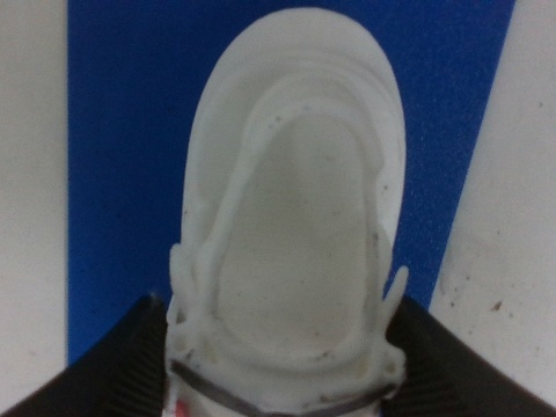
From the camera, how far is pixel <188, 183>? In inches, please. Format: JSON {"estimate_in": 4.9}
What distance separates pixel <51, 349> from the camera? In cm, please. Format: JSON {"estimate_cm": 14.9}
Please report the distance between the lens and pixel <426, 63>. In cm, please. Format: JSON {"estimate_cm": 12.5}
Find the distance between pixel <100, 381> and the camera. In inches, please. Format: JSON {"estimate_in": 3.2}
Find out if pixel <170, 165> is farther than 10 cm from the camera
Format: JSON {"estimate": true}
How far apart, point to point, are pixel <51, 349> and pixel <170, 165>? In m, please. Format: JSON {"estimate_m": 0.068}
